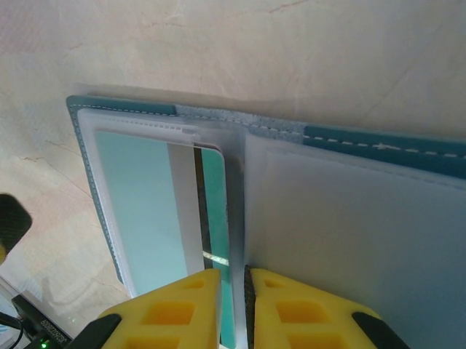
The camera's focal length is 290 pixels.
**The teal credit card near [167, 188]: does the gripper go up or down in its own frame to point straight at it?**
up

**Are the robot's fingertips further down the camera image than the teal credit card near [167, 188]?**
yes

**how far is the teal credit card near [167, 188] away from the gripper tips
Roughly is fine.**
about 4 centimeters

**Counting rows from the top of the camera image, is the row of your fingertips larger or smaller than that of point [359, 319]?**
smaller

